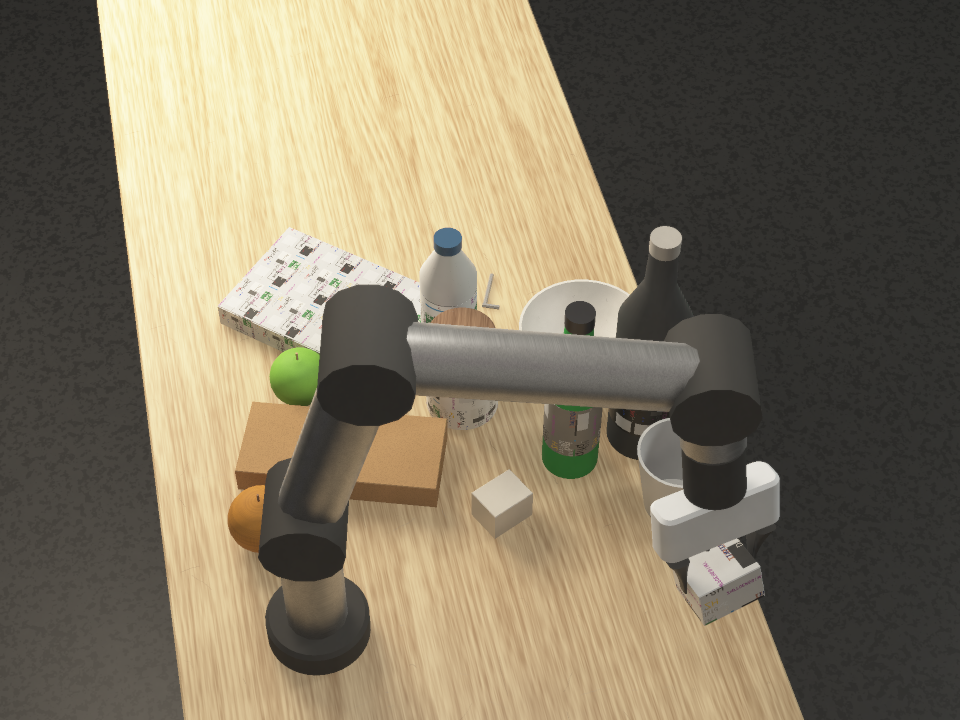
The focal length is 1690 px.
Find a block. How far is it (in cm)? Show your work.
Pixel: (501, 503)
Edges: (477, 519), (526, 487)
Apparent size = √((526 − 477)² + (519 − 487)²) = 59 px
Real size ≈ 6.0 cm
Depth = focal length × real size ÷ apparent size = 1690 × 6.0 ÷ 59 = 171.9 cm
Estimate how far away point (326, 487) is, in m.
1.434
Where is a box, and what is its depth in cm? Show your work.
Pixel: (722, 581)
Edges: (684, 597), (756, 562)
Apparent size = √((756 − 684)² + (597 − 562)²) = 80 px
Real size ≈ 7.5 cm
Depth = focal length × real size ÷ apparent size = 1690 × 7.5 ÷ 80 = 158.4 cm
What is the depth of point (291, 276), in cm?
193.8
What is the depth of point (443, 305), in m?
1.803
